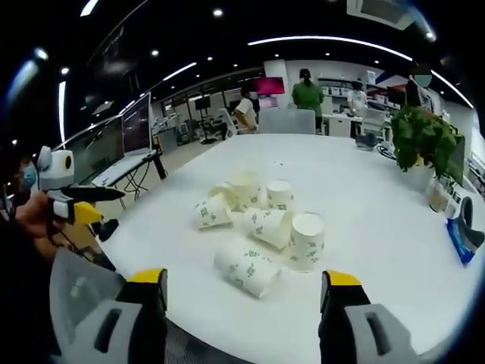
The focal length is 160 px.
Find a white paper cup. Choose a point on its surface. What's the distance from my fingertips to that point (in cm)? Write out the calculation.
Where the fingertips would meet: pixel (256, 259), depth ≈ 12.8 cm
White paper cup: pixel (213, 211), depth ≈ 34.2 cm
Ahead = object depth − fingertip depth = 34.2 − 12.8 = 21.4 cm
Right of the fingertips ≈ -7.6 cm
Down from the fingertips ≈ -1.7 cm
Distance = √(ahead² + right² + down²) = √(21.4² + (-7.6)² + (-1.7)²) = 22.8 cm
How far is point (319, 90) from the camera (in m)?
1.75
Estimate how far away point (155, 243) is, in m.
0.35
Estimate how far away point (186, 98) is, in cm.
471.6
